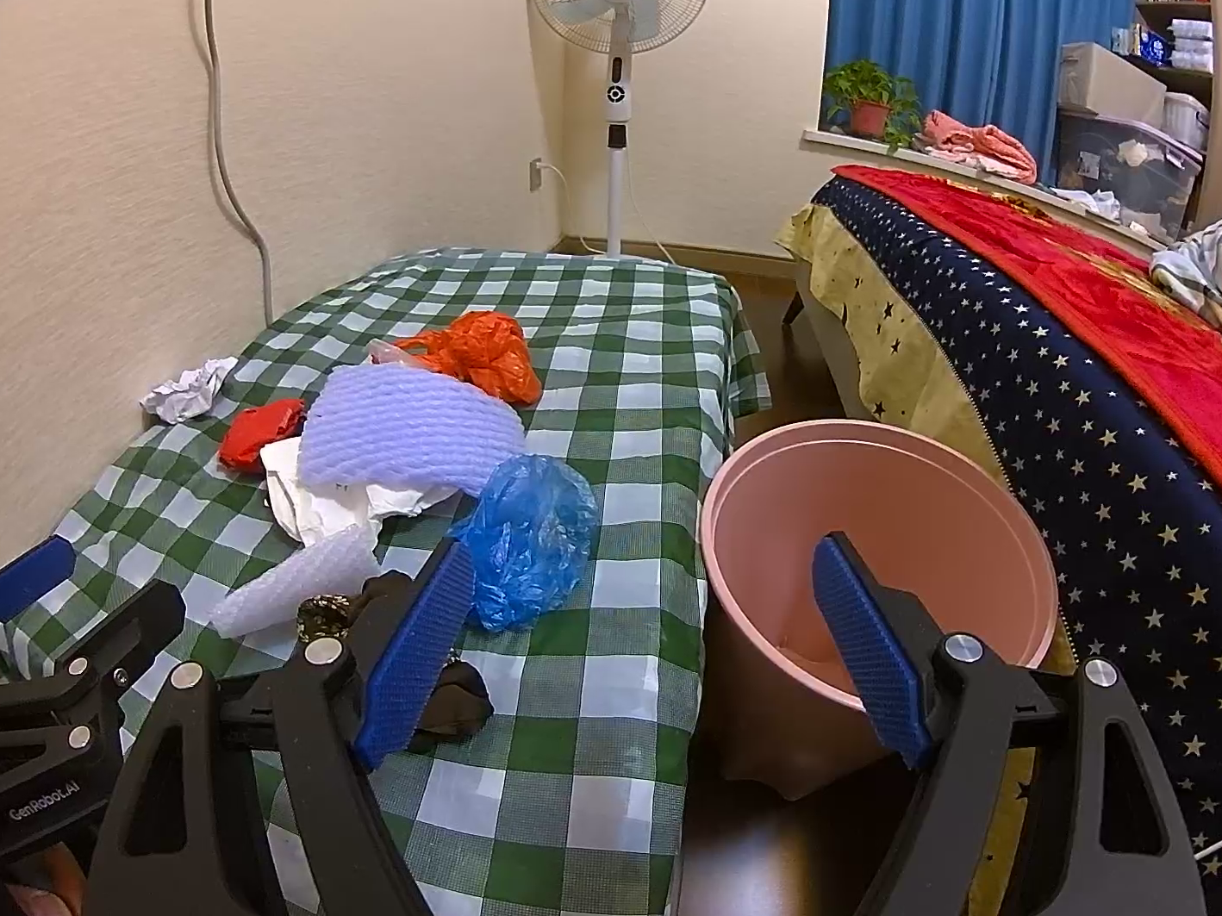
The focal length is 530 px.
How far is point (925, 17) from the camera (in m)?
1.534
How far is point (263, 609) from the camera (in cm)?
18.3
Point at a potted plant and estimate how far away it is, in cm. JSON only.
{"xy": [883, 106], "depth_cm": 147.7}
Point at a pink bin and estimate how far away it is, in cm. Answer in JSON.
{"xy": [926, 519], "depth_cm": 38.4}
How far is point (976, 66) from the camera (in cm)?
157.0
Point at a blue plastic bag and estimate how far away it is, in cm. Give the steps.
Location: (529, 530)
Opposite edges: (475, 509), (576, 584)
Span in the image = sqrt((576 - 475)^2 + (584 - 509)^2) = 126 px
True span ≈ 6.1 cm
Distance from the camera = focal length * true span / span in the image = 530 * 6.1 / 126 = 25.7 cm
